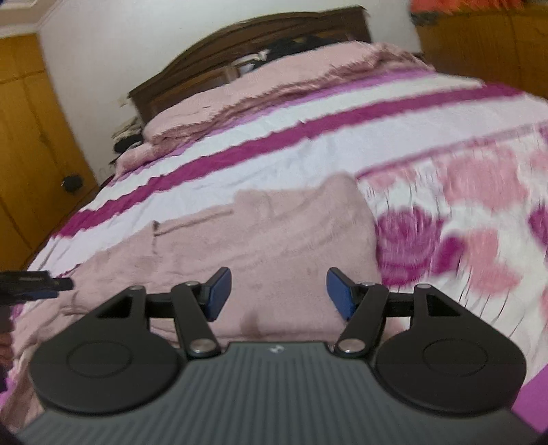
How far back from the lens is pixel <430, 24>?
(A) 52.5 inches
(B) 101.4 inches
A
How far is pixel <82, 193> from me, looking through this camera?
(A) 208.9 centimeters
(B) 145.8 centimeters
A
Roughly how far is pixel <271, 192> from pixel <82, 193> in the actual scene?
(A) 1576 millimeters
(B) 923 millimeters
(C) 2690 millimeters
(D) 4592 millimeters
C
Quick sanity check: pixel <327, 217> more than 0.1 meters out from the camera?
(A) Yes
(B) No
A
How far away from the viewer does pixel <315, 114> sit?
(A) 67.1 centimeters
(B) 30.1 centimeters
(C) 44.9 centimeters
A
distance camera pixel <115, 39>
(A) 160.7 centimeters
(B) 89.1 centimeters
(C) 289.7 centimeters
A
